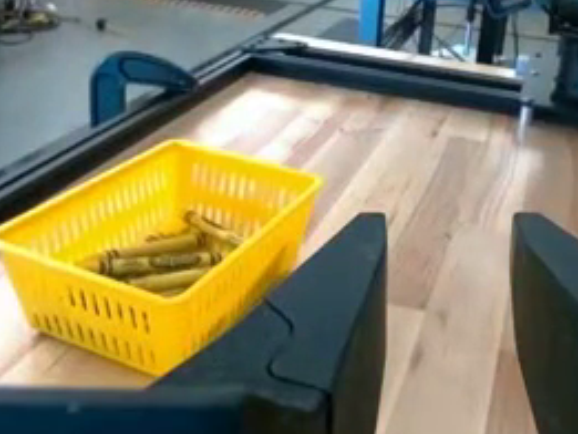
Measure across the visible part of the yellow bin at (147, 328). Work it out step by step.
True size ≈ 17.1 cm
Edges: (32, 324), (318, 177)
Apparent size = √((318 − 32)² + (324 − 177)²) = 322 px
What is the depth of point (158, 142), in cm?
60.6
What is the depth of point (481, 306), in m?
0.426
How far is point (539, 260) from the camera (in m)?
0.087
